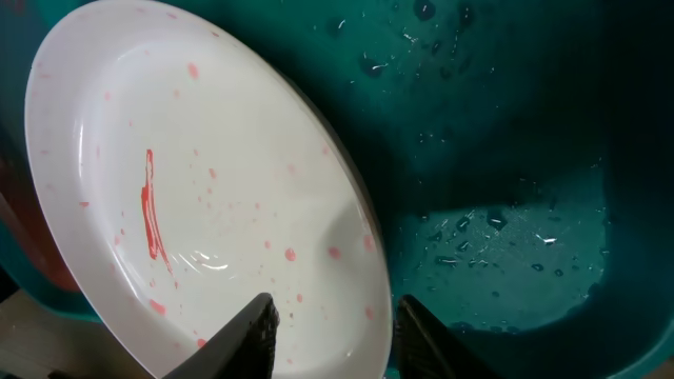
**Question:** How far does point (309,175) lie from the point of view of this shot? Answer in cm. No need to be exact.
**Answer:** 12 cm

**Question:** Is point (353,35) or point (228,179) the nearer one?
**Answer:** Point (353,35)

**Question:** Report the depth value at point (264,245). Answer in cm. No need to be exact.
**Answer:** 13 cm

**Question:** Which one is closer up, point (84,165) or point (647,250)?
**Answer:** Point (647,250)

